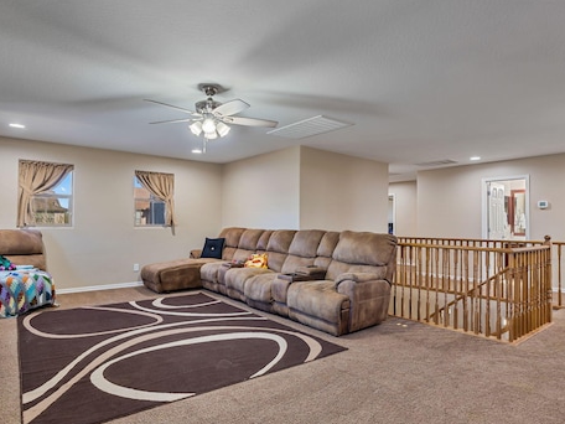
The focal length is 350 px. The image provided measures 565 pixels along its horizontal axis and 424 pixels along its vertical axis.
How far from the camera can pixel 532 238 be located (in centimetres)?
658

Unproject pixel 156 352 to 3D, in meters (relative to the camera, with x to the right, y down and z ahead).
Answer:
(-1.15, 1.29, 3.24)

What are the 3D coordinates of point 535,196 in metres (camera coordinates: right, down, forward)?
(4.79, -0.29, 6.59)

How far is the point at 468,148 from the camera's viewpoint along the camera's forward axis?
600 centimetres

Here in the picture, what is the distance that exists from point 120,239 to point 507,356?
6.17m

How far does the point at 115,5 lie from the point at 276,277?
339cm

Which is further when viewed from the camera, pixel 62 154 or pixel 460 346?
pixel 62 154

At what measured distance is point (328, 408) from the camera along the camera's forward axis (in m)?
2.25

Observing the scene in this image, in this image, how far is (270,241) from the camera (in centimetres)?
589

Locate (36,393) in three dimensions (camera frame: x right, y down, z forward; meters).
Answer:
(-1.71, 1.27, 2.48)

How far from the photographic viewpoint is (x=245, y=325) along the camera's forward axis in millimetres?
4078

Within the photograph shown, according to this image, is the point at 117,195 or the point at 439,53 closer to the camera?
the point at 439,53

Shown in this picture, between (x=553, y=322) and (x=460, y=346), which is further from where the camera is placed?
(x=553, y=322)

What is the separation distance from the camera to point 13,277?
4614 mm

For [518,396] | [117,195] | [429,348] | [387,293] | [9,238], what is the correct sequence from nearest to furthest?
[518,396]
[429,348]
[387,293]
[9,238]
[117,195]

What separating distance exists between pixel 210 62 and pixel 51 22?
3.54 ft

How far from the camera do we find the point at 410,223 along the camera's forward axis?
411 inches

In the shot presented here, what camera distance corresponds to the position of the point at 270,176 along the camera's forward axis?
21.9 ft

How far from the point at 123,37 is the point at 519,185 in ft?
31.0

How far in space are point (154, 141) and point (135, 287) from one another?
270cm

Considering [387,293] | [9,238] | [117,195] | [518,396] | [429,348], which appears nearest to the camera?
[518,396]

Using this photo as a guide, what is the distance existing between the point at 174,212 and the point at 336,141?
3602mm

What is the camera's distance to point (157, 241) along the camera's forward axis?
23.1 ft
